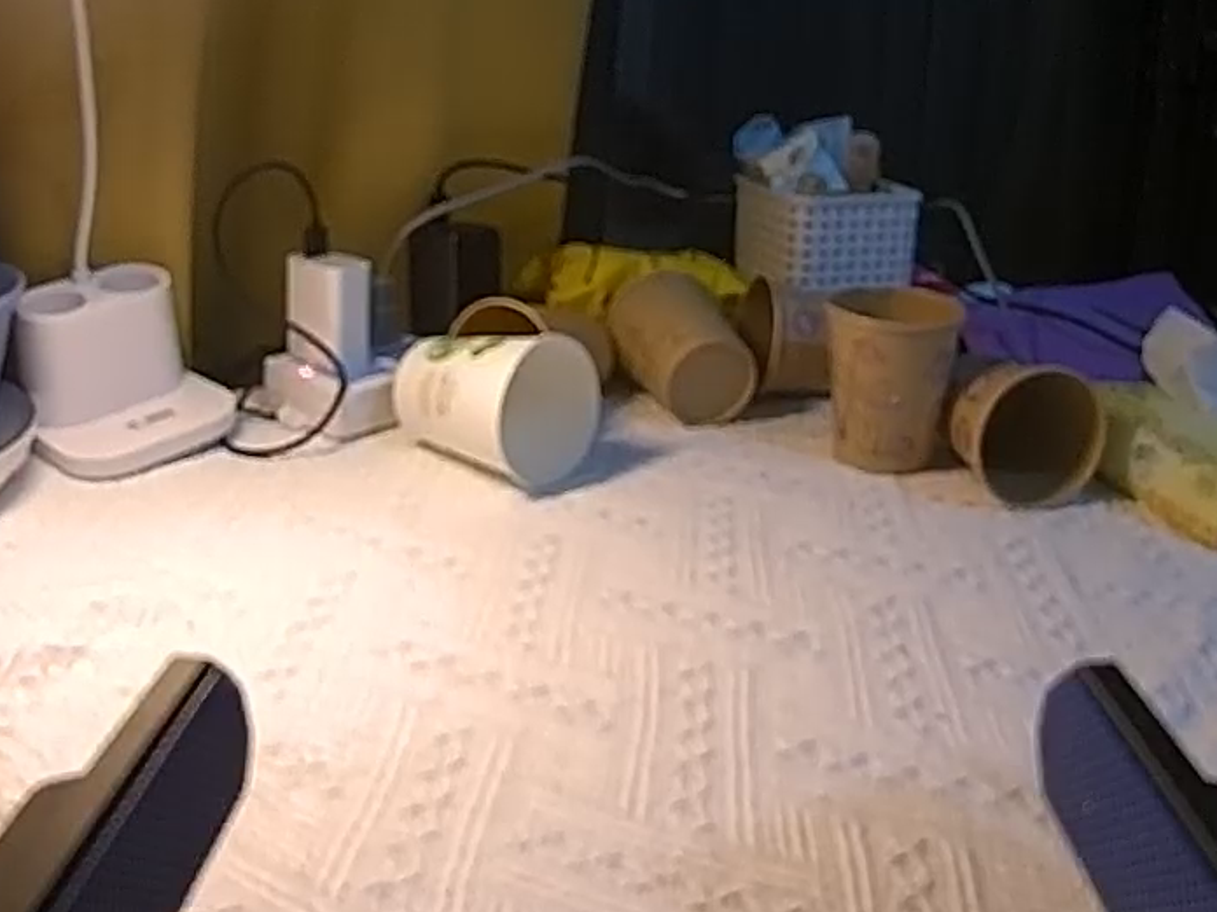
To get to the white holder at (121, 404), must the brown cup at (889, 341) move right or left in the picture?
left
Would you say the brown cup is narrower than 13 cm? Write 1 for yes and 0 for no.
1
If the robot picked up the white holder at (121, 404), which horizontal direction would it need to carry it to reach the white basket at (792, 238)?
right
